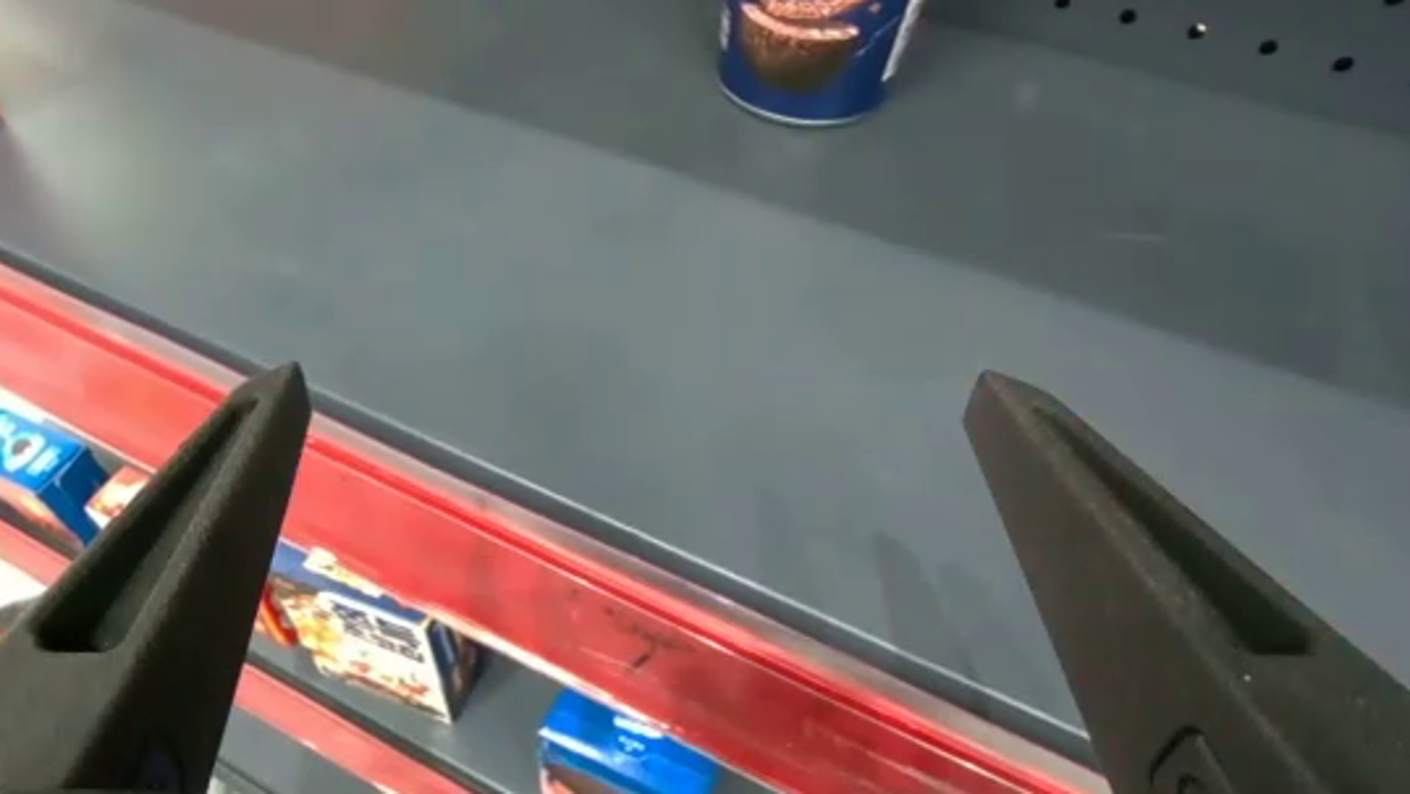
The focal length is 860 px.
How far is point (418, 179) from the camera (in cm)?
29.7
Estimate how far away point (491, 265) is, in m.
0.272
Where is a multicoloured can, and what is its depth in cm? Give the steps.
Pixel: (816, 3)
Edges: (722, 37), (908, 37)
Apparent size = 908 - 722 = 186 px
Actual size ≈ 6.7 cm
Distance = focal length × actual size / apparent size = 860 × 6.7 / 186 = 31.0 cm
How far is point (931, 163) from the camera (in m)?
0.306
